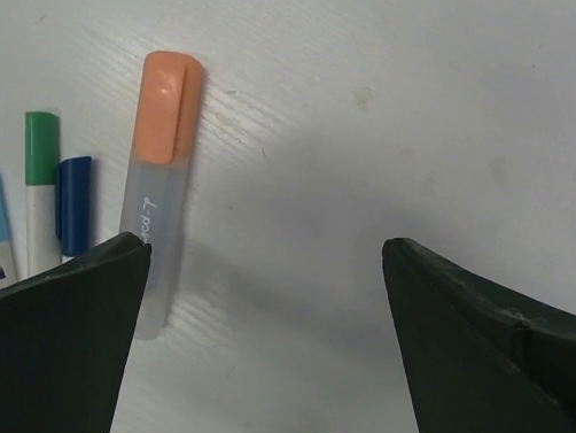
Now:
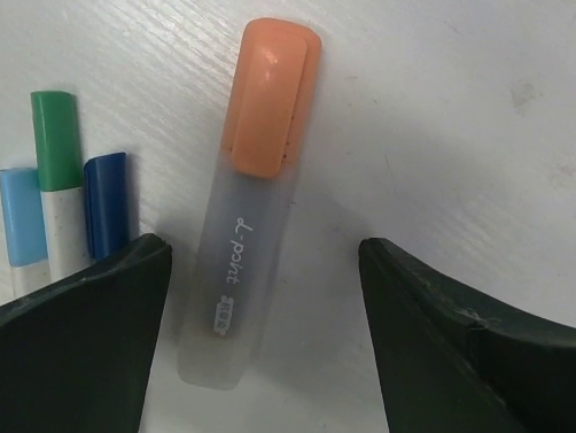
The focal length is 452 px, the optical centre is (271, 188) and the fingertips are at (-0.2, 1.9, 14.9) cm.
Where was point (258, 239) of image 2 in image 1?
[162, 214]
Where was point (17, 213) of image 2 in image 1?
out of view
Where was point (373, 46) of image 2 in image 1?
[244, 67]
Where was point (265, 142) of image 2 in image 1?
[159, 139]
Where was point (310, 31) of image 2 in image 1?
[193, 59]
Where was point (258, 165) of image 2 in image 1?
[155, 157]
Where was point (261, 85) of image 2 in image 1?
[156, 98]
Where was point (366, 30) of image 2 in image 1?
[239, 56]
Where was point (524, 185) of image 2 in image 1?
[375, 164]
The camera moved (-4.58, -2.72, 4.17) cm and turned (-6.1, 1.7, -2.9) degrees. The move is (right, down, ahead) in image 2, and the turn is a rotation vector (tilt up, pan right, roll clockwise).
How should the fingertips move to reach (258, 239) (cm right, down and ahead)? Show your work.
Same point in image 1: (162, 214)
Lens distortion: small
With the camera's turn undone = (162, 214) rotated by (6.1, -1.7, 2.9) degrees = (148, 160)
Shift in x = 148 - 258 = -110 px
Pixels from centre = 148 - 271 = -123 px
Depth = (focal length × move right - pixels from centre × move ahead) / shift = (452 × (-4.58) - (-123) × 4.17) / (-110) = (-2070.16 - (-512.91)) / (-110) = -1557.25 / (-110) = 14.2 cm
Right of the camera = (x - centre x) × depth / focal length = (258 - 271) × 14.2 / 452 = -0.4 cm
Down from the camera = (y - centre y) × depth / focal length = (239 - 188) × 14.2 / 452 = 1.6 cm
Offset = (right, down, depth) - fingertips = (-0.4, 1.6, 14.2) - (-0.2, 1.9, 14.9) = (-0.2, -0.3, -0.7) cm
Between the fingers? yes
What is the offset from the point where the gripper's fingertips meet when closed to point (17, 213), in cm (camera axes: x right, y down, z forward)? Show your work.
Same point in image 1: out of view, so can't triangulate
Estimated depth ≈ 14.0 cm
Right of the camera = (x - centre x) × depth / focal length = (17 - 271) × 14.0 / 452 = -7.9 cm
Down from the camera = (y - centre y) × depth / focal length = (213 - 188) × 14.0 / 452 = 0.8 cm
Offset = (right, down, depth) - fingertips = (-7.9, 0.8, 14.0) - (-0.2, 1.9, 14.9) = (-7.7, -1.1, -0.9) cm
Between the fingers? no
